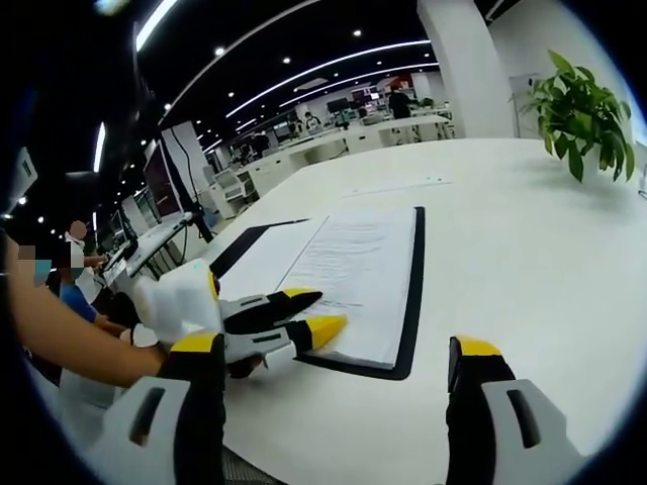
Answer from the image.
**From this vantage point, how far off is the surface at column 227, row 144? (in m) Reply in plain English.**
The estimated depth of the surface at column 227, row 144 from the camera is 5.02 metres.

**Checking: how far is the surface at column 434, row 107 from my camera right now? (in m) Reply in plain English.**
The camera is separated from the surface at column 434, row 107 by 3.92 metres.

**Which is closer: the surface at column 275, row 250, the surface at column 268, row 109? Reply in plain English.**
The surface at column 275, row 250 and the surface at column 268, row 109 differ in depth, and the closer of them is the surface at column 275, row 250.

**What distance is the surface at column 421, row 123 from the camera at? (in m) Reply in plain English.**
Along the camera's viewing axis, the surface at column 421, row 123 is 1.97 metres out.

